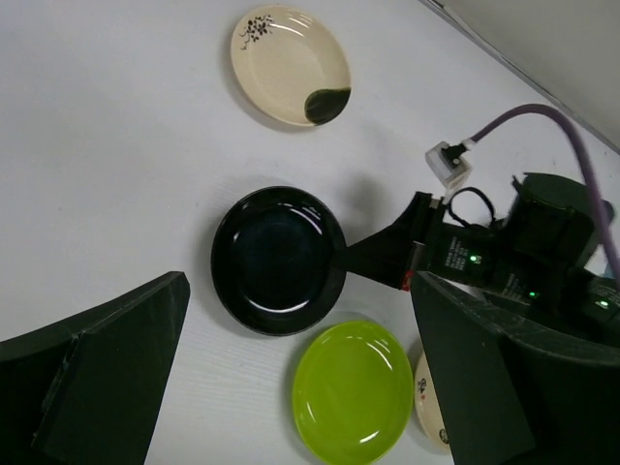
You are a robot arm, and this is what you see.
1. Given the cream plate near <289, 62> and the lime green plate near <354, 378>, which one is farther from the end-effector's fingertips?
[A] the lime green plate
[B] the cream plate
B
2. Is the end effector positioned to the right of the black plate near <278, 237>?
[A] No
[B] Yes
B
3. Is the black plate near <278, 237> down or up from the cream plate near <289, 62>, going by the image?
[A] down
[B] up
A
